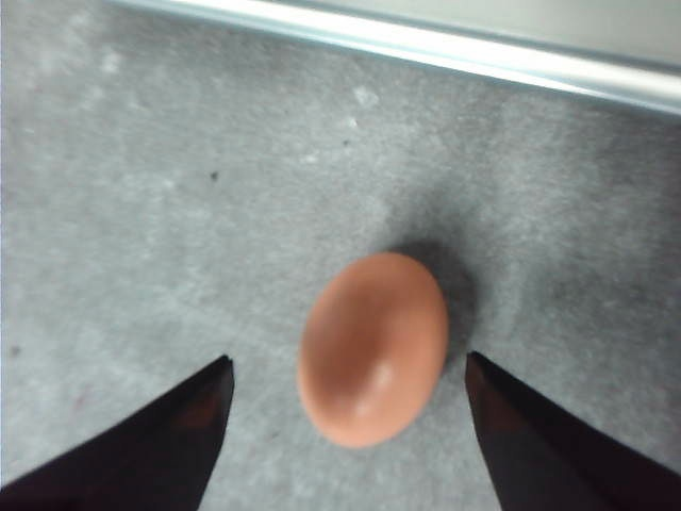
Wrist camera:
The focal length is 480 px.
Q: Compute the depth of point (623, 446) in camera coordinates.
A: Its depth is about 7.8 cm.
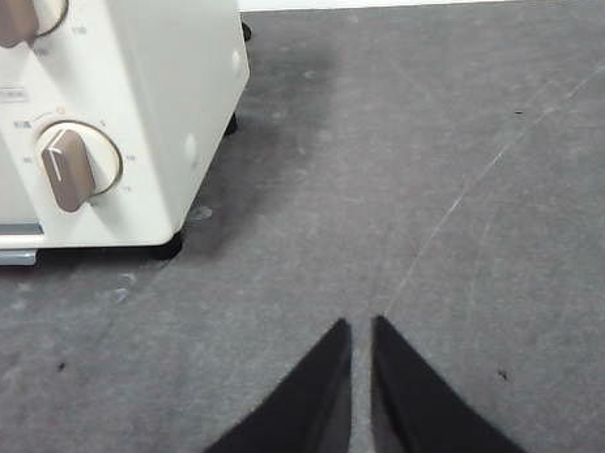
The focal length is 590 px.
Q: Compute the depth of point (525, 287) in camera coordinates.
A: Its depth is about 28.7 cm.
